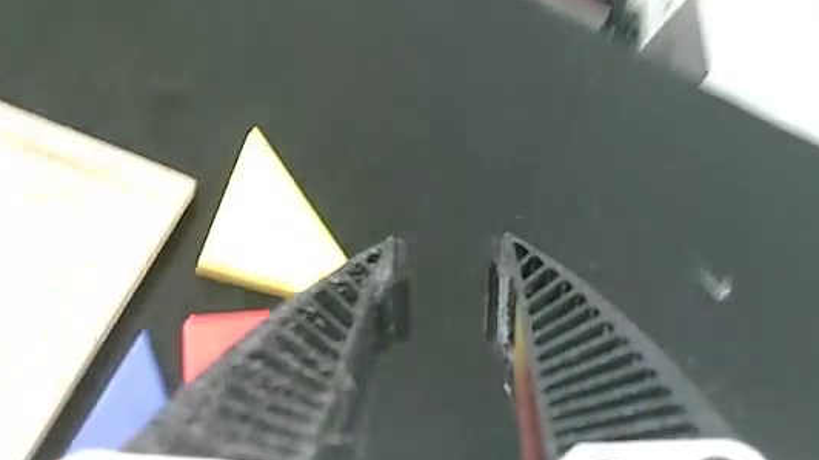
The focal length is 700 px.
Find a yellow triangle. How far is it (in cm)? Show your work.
Location: (270, 243)
Edges: (221, 198), (336, 243)
Apparent span = √((336 - 221)² + (243 - 198)²) = 123 px
Actual span ≈ 4.9 cm
Depth = focal length × actual span / apparent span = 700 × 4.9 / 123 = 27.9 cm
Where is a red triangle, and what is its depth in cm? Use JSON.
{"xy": [211, 336], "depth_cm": 24.5}
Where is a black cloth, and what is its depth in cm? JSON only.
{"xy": [170, 2], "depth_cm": 33.2}
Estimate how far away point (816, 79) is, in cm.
71.3
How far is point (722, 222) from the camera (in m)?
0.388
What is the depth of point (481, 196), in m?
0.332
